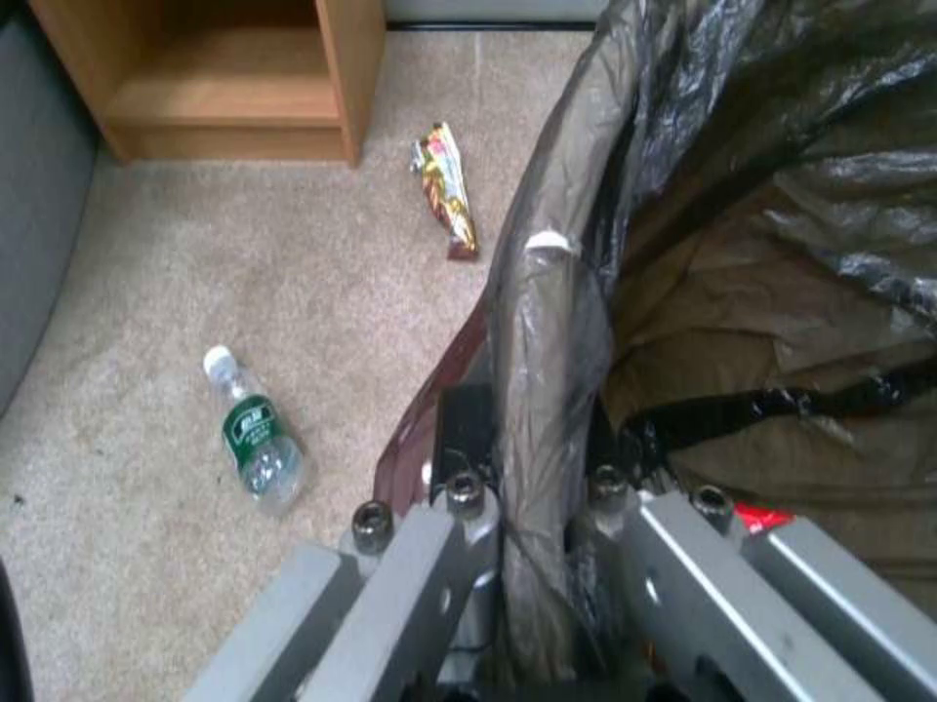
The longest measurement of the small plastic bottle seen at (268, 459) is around nineteen centimetres.
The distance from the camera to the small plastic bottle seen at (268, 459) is fifty-two centimetres.
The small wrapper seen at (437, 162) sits seventy-four centimetres from the camera.
